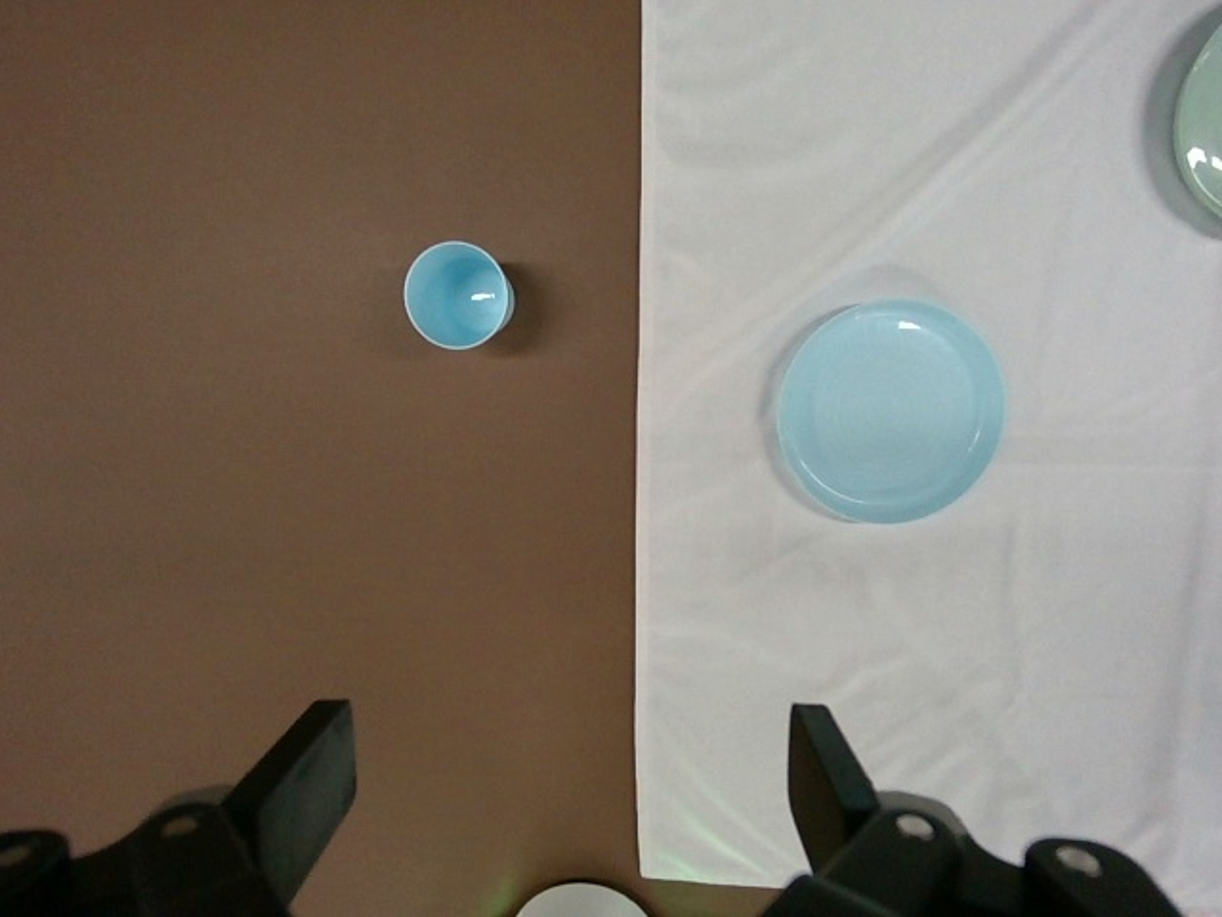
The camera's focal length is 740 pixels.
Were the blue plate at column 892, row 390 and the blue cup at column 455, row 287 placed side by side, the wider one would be the blue plate.
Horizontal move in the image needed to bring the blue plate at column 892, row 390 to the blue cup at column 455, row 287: left.
